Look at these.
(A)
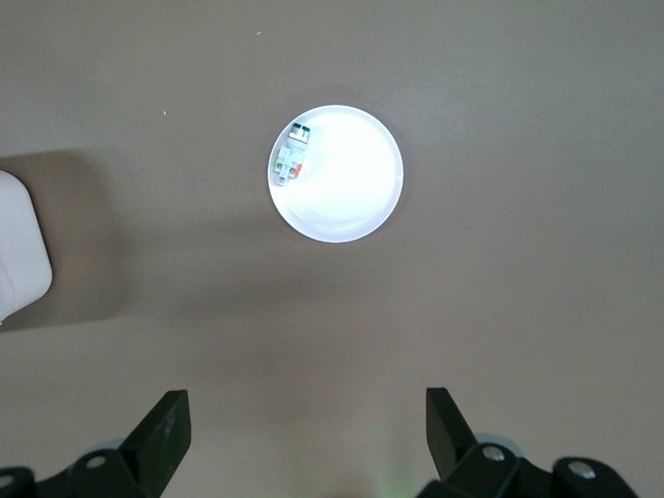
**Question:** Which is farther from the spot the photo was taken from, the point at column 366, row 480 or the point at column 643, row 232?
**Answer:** The more distant is the point at column 366, row 480.

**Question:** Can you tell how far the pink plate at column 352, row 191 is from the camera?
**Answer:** That's 22.2 inches.

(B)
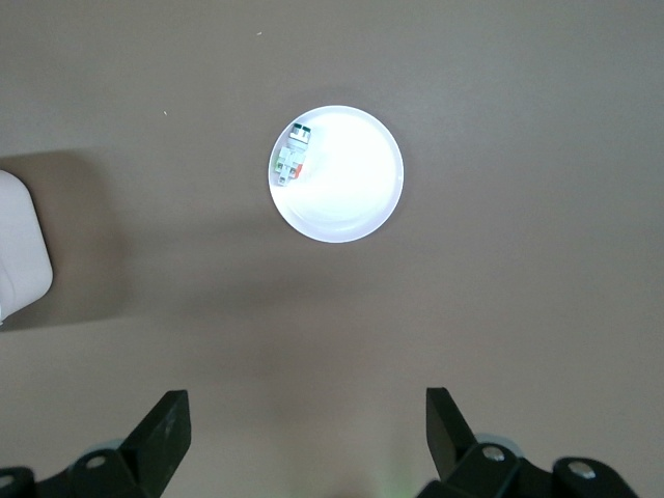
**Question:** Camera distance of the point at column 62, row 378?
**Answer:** It's roughly 25.3 inches from the lens.

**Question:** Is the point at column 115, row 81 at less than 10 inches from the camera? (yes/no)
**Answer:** No

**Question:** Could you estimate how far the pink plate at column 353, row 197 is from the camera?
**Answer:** The pink plate at column 353, row 197 sits about 22.3 inches away.

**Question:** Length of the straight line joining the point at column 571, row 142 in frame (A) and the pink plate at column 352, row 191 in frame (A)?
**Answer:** Close to 12.0 inches.

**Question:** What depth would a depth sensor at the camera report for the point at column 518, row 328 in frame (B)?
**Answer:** Looks like 23.7 inches.

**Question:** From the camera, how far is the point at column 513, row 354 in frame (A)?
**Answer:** Somewhere near 24.0 inches.

